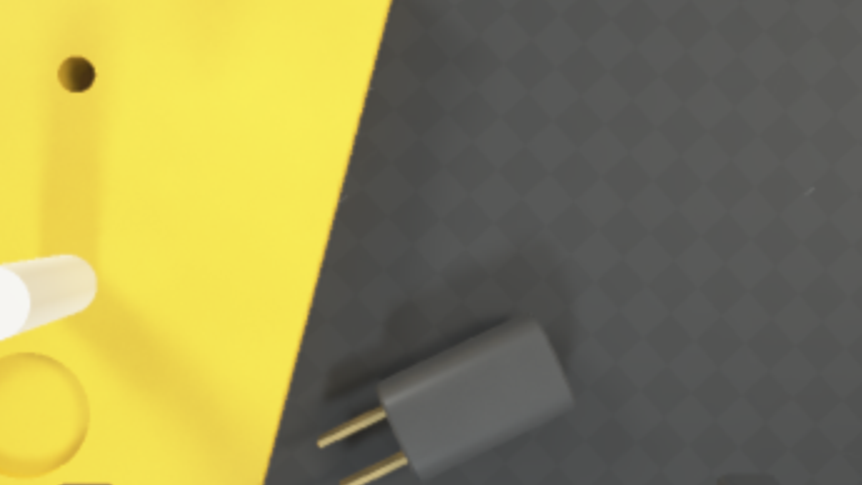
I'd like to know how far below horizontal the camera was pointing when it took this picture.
~85°.
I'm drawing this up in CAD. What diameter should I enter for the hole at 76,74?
~0.3 in.
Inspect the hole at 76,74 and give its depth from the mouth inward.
~0.6 in.
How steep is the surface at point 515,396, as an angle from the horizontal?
~0°.
